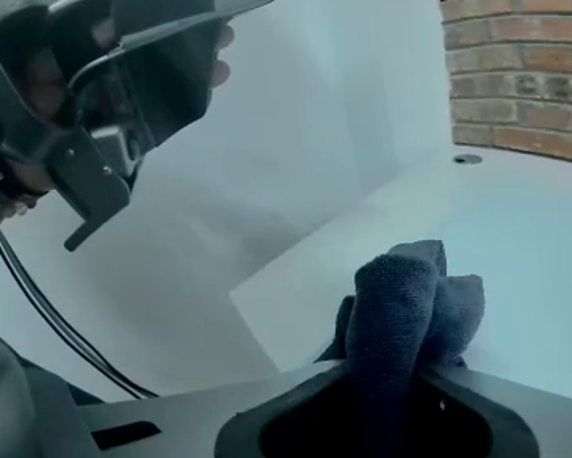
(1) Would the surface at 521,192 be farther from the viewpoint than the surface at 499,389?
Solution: Yes.
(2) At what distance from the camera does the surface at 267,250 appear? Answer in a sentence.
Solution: The depth is 39.7 centimeters.
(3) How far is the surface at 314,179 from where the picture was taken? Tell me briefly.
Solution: About 40.1 centimeters.
